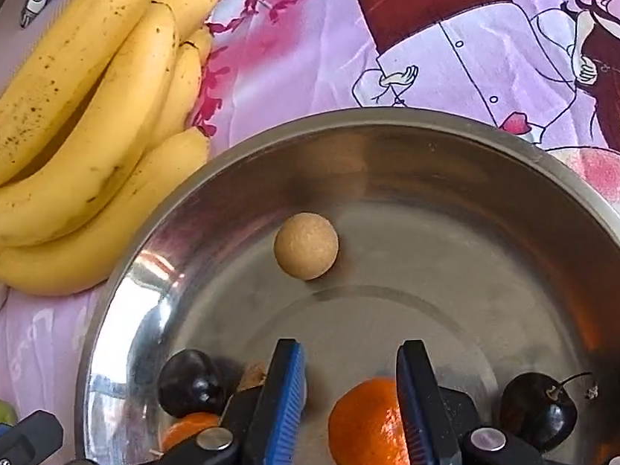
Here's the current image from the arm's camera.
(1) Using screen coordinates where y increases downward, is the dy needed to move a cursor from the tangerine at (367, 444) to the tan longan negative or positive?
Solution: negative
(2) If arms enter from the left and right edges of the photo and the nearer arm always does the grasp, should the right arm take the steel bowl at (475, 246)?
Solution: yes
